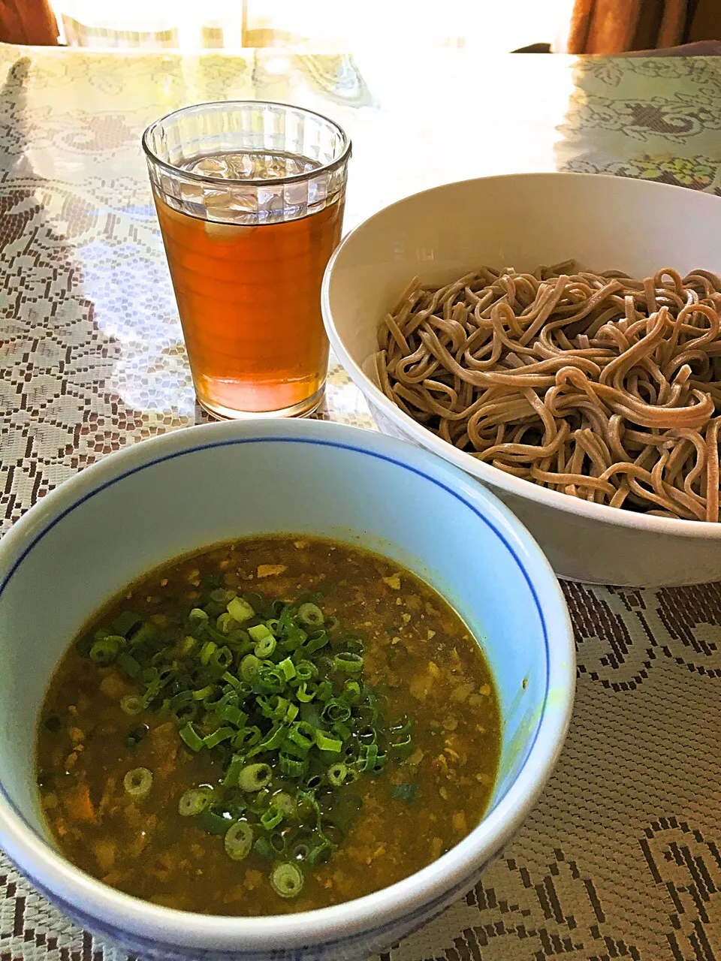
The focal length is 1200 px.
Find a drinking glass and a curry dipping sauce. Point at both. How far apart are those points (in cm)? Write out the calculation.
Drinking glass: at (249, 248), depth ≈ 40.4 cm
Curry dipping sauce: at (268, 733), depth ≈ 33.5 cm
Difference in the image plane ≈ 14.9 cm
Depth difference = 40.4 - 33.5 = 6.9 cm
Total distance = sqrt(difference in the image plane^2 + depth difference^2) = sqrt(14.9^2 + 6.9^2) = 16.4 cm
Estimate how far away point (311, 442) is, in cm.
36.3
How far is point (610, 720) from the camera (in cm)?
36.2
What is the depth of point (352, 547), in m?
0.385
